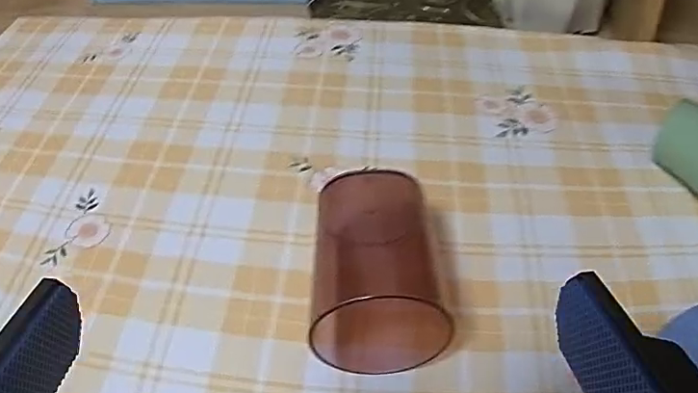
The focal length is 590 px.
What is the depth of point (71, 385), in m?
0.28
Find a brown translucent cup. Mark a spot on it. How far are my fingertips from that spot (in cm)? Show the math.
Where the fingertips would meet: at (313, 264), depth ≈ 13.1 cm
Brown translucent cup: at (379, 310), depth ≈ 25.2 cm
Forward = object depth - fingertip depth = 25.2 - 13.1 = 12.1 cm
Right of the fingertips ≈ 2.9 cm
Down from the fingertips ≈ 5.4 cm
Total distance = √(forward² + right² + down²) = √(12.1² + 2.9² + 5.4²) = 13.6 cm
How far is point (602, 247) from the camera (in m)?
0.34
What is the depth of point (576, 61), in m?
0.51
